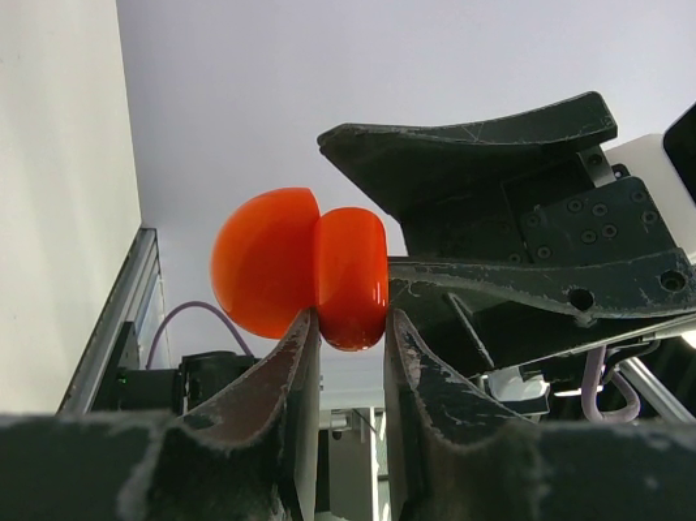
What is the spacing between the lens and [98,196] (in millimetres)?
506

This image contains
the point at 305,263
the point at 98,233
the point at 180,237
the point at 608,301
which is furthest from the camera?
the point at 180,237

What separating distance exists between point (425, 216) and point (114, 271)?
453mm

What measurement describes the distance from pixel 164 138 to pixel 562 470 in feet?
2.444

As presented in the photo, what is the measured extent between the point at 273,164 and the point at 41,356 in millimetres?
444

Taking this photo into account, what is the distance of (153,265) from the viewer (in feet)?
2.476

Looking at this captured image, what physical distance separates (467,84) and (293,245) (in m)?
0.658

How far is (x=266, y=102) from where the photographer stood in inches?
27.51

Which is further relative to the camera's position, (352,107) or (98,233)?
(352,107)

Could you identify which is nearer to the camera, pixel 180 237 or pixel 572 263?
pixel 572 263

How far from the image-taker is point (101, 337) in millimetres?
512

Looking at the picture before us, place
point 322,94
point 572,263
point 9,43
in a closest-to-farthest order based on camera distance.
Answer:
point 572,263 < point 9,43 < point 322,94

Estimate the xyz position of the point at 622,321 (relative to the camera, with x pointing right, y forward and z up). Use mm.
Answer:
(99, 181, -22)

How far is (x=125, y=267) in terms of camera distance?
2.110 ft

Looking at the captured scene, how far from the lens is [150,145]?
70.5 cm

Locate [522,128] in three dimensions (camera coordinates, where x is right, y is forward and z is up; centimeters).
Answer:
(6.9, 20.0, 5.3)

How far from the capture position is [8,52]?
318 mm

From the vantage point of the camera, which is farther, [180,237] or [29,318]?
[180,237]

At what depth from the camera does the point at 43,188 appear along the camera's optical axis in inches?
14.76

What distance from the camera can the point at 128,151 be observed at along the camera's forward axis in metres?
0.623

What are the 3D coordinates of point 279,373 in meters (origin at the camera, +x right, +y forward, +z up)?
(-0.013, 0.096, -0.021)

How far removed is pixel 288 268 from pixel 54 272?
32.8 cm
